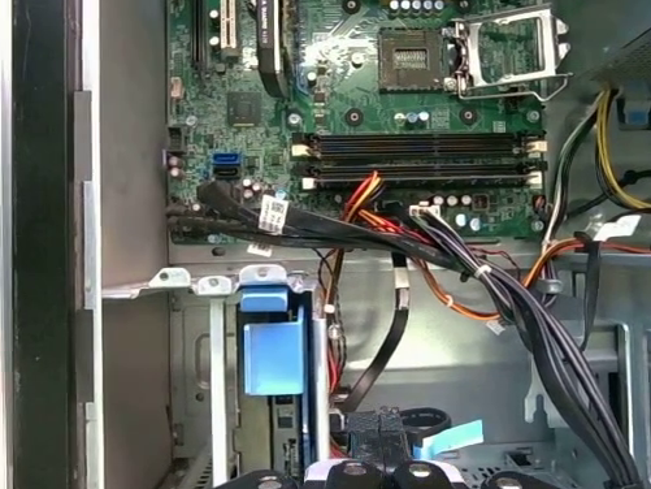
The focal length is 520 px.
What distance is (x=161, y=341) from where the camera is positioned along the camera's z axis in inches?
12.83

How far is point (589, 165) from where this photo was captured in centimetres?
33.9

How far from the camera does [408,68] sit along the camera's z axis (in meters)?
0.33

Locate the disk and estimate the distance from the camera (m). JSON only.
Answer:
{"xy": [272, 347], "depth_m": 0.191}

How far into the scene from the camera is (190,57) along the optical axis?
1.094ft

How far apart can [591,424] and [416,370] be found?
0.457 feet

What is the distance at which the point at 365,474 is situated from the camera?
0.363 feet

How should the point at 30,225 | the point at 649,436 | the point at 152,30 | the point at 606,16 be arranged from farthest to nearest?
the point at 152,30 → the point at 606,16 → the point at 649,436 → the point at 30,225

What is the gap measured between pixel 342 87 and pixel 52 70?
194 millimetres

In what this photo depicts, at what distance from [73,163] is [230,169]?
151mm

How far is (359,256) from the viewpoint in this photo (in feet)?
1.13

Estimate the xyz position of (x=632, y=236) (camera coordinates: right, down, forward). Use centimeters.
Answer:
(14.9, -0.4, 24.3)

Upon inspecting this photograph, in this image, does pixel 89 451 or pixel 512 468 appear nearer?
pixel 89 451

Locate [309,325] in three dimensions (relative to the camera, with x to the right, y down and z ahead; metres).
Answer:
(-0.006, 0.032, 0.203)

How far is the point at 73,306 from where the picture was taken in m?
0.18

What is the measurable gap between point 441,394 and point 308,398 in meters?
0.17

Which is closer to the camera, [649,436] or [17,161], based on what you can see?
[17,161]

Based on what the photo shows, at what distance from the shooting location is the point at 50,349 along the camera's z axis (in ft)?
0.57
